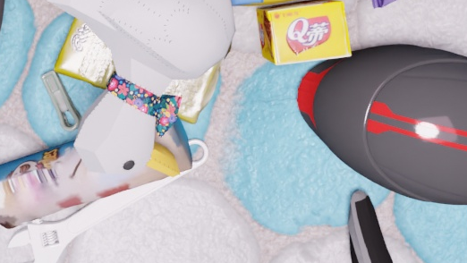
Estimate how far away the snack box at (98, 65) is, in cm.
94.7
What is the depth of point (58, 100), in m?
0.948
